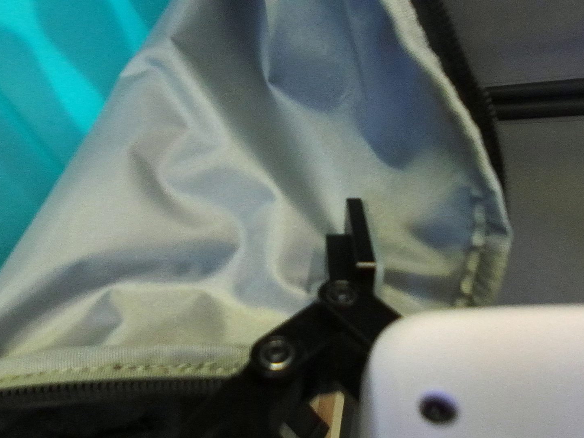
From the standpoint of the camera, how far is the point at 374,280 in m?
0.109

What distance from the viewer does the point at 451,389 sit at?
0.215ft

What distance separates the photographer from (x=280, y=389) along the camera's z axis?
9.1 cm

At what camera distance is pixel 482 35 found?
58.3 cm

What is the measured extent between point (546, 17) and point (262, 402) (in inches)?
24.91

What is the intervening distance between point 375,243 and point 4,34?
5.69 inches

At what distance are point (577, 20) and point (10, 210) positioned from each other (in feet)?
2.061

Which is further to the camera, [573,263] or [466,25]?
[466,25]

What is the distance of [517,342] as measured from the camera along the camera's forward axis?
7.1cm

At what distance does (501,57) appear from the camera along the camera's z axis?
1.871ft

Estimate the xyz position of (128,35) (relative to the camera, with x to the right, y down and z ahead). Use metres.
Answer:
(-0.067, -0.076, 0.179)

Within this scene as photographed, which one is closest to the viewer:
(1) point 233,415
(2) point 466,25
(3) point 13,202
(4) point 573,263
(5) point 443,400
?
(5) point 443,400

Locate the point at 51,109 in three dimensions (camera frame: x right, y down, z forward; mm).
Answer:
(-89, -41, 162)

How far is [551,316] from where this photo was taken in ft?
0.248

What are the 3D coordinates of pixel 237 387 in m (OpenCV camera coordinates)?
(-0.011, 0.036, 0.091)

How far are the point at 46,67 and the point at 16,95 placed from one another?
1.5cm

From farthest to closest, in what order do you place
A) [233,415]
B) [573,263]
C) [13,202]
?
1. [573,263]
2. [13,202]
3. [233,415]

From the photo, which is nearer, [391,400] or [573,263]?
[391,400]

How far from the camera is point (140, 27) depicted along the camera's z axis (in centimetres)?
18.2

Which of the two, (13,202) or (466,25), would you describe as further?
(466,25)

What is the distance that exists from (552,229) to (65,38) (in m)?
0.565

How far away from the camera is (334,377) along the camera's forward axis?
0.106 m

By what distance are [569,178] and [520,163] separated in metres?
0.062
